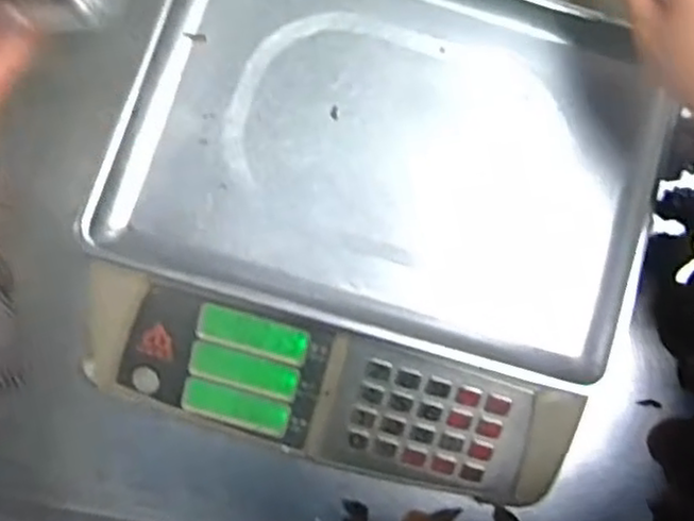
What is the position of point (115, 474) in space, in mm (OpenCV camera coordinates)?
(-162, 152, 575)

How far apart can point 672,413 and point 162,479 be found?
38.4 cm

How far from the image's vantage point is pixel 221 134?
0.482 metres

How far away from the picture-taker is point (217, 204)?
48.0 cm

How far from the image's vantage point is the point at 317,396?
520 millimetres

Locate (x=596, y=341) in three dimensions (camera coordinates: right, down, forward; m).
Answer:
(0.156, 0.051, 0.446)

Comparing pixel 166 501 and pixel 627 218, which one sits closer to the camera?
pixel 627 218

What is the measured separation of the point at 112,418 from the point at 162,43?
0.905 feet

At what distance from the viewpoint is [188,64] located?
0.485 metres

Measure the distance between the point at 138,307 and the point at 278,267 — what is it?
4.33 inches

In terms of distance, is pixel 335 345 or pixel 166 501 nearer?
pixel 335 345

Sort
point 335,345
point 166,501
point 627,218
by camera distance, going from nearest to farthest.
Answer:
point 627,218, point 335,345, point 166,501

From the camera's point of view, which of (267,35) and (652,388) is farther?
(652,388)

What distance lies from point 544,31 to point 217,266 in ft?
0.851

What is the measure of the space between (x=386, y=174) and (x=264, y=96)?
3.67 inches

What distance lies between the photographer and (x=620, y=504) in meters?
0.561

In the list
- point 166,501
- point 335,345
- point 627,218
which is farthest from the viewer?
point 166,501

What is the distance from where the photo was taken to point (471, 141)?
1.553ft

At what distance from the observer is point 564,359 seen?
0.448m

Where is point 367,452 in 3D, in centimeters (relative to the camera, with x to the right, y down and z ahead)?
(1.7, 13.3, 53.0)

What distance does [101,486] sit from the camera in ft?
1.869

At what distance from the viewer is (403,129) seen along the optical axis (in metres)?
0.478

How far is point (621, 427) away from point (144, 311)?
1.181 feet
